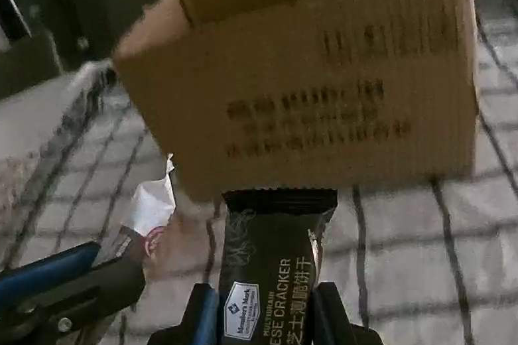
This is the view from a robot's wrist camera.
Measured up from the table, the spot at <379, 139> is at 46 millimetres.
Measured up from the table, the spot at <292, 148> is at 49 millimetres.
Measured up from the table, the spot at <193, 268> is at 0 millimetres.
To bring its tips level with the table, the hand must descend 113 millimetres.
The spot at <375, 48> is 114 millimetres above the table.
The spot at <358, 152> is 37 millimetres above the table.
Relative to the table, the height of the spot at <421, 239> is 0 millimetres.
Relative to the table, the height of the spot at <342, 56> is 113 millimetres.
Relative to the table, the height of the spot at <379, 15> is 134 millimetres.
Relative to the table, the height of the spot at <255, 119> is 79 millimetres.
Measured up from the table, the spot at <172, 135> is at 78 millimetres.
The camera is 222 millimetres above the table.
